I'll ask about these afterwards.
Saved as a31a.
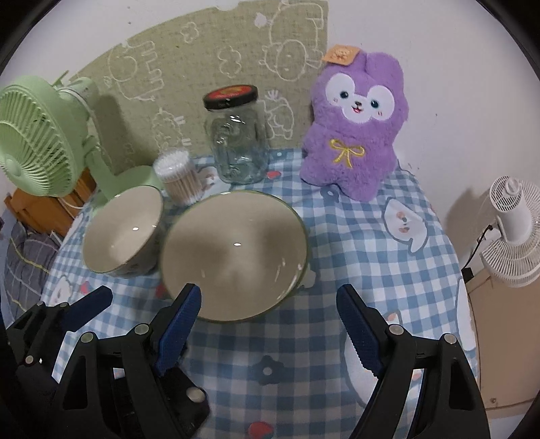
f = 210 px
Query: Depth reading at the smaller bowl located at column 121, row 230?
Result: The depth is 0.233 m.
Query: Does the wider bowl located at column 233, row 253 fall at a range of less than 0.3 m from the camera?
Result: yes
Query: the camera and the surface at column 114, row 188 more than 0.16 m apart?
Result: yes
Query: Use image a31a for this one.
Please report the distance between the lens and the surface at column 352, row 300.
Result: Roughly 0.093 m from the viewpoint.
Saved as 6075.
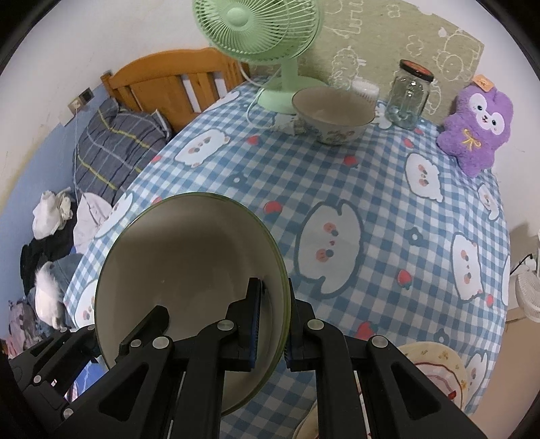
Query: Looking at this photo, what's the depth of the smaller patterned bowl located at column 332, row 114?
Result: Estimated at 0.297 m.
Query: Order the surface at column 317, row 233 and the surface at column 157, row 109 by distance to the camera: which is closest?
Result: The surface at column 317, row 233 is nearer.
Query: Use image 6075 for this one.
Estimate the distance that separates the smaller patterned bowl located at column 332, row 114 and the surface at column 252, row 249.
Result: Estimated: 0.298 m.
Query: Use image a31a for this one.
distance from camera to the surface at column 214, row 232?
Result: 0.206 m from the camera.
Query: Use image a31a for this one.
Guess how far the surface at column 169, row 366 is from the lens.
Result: 0.066 m from the camera.
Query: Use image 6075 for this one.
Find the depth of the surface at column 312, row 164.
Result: Estimated at 0.294 m.
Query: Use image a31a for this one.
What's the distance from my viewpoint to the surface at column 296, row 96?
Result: The camera is 0.280 m from the surface at column 296, row 96.
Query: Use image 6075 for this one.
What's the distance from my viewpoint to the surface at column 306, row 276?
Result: I'd estimate 0.224 m.
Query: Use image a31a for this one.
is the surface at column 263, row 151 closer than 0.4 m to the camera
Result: yes
